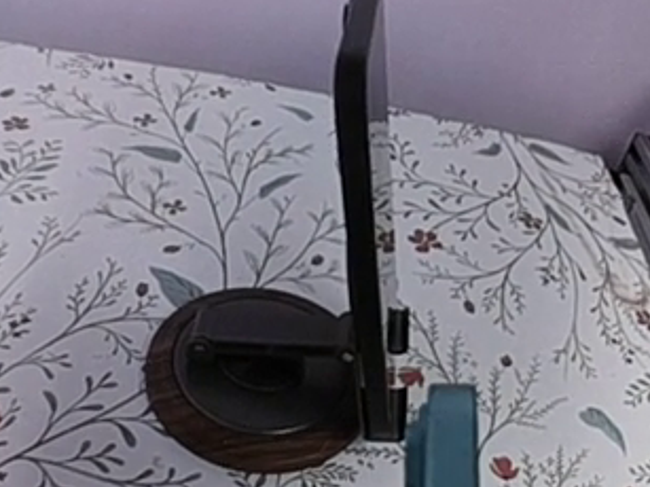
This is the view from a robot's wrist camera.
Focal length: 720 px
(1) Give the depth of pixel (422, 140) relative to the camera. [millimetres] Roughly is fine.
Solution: 467 millimeters.
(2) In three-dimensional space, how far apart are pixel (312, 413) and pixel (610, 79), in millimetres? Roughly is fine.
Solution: 389 millimeters.
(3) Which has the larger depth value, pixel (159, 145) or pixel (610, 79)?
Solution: Pixel (610, 79).
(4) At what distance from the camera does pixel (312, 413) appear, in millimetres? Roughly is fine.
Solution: 268 millimeters.
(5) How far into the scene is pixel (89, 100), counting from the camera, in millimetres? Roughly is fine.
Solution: 434 millimeters.
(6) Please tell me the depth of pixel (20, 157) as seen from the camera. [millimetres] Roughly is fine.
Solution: 379 millimeters.
